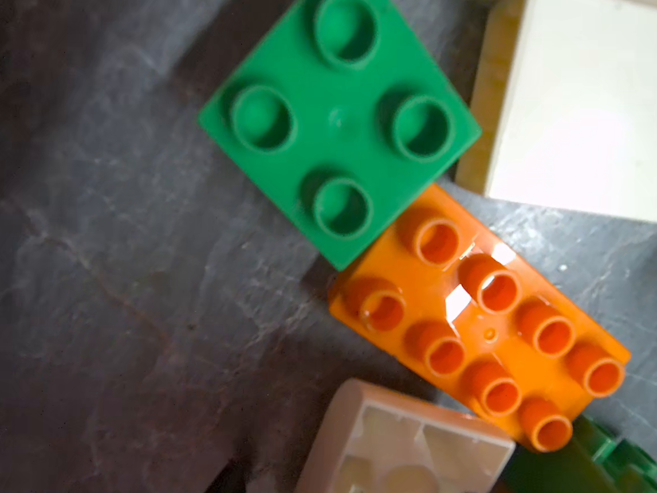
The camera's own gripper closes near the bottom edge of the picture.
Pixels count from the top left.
The distance from the fingertips to the small green two-by-two brick at pixel (339, 117) is 3.1 in.
Before approaching the orange two-by-four brick at pixel (442, 297), the arm must first move 0.7 in to the right and 1.8 in up.
Only counting the approach direction, the orange two-by-four brick at pixel (442, 297) is forward of the fingertip plane by 0.2 in.
